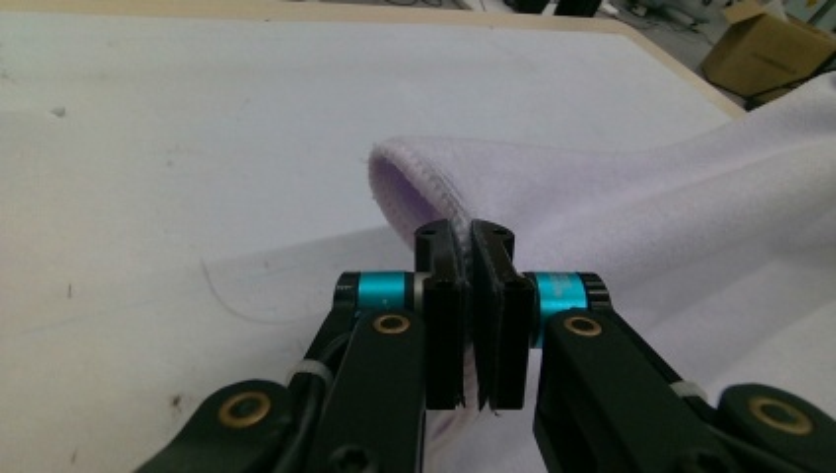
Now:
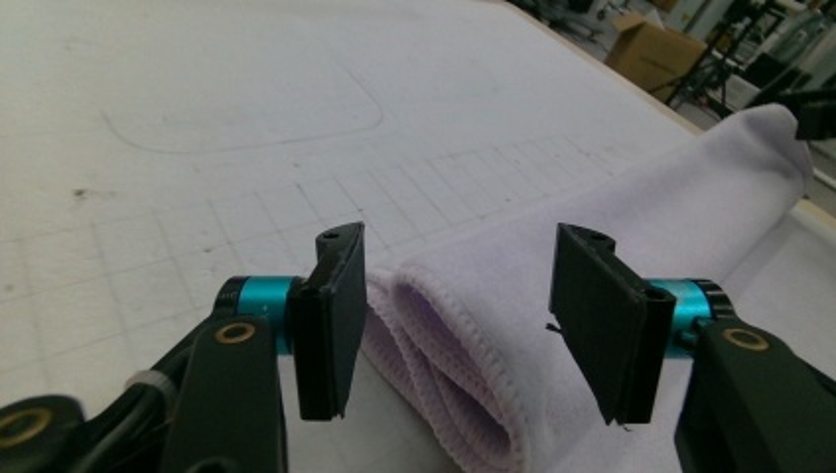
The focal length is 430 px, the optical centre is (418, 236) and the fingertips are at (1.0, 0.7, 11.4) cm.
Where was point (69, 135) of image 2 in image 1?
[167, 302]
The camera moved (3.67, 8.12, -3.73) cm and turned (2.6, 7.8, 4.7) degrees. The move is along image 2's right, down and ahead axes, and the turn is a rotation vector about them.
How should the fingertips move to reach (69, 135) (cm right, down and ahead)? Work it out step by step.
Match in image 1: (167, 302)
Lens distortion: small
Without the rotation = (167, 302) rotated by (-2.6, -7.8, -4.7) degrees = (86, 355)
Shift in y = 355 - 135 = 220 px
Pixels from centre = 355 - 236 = 119 px
Depth = (focal length * move down - pixels from centre * move ahead) / shift = (430 * 8.12 - 119 * (-3.73)) / 220 = (3491.6 - (-443.87)) / 220 = 3935.47 / 220 = 17.9 cm
Right of the camera: about -14.7 cm
Down from the camera: about -4.3 cm
Offset = (right, down, depth) - fingertips = (-14.7, -4.3, 17.9) - (1.0, 0.7, 11.4) = (-15.7, -5.0, 6.5) cm
If I closed now, would that point be between the fingertips? no
